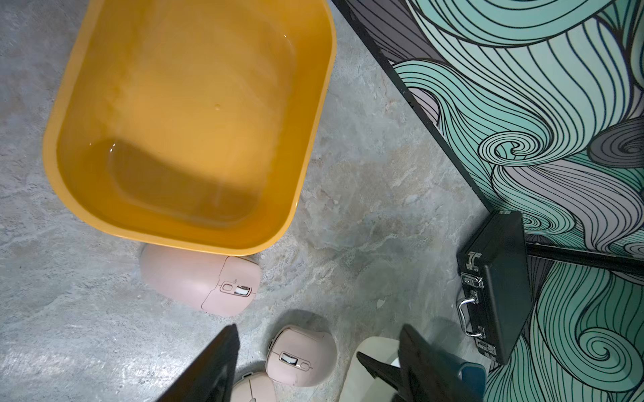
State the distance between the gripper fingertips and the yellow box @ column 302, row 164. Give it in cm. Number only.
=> 14.8
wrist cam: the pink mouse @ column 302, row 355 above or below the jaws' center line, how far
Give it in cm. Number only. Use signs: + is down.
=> +17.8
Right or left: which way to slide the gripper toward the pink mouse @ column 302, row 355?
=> left
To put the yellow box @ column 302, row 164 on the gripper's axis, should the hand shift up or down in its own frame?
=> up
